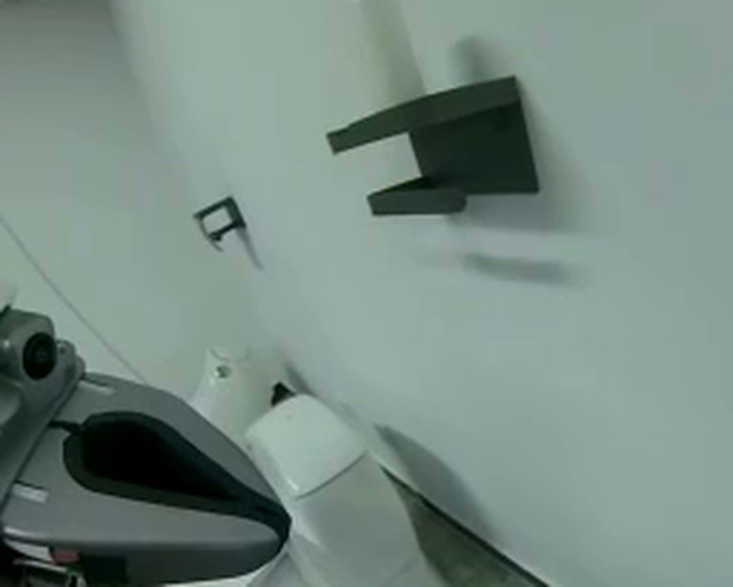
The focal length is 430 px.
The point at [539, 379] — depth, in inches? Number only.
18.7

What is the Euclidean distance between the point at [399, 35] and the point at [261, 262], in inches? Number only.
45.2

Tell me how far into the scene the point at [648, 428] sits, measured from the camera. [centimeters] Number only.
34.9

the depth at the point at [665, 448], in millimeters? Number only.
336

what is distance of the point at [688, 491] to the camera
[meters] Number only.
0.327

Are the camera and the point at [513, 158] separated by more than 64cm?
no

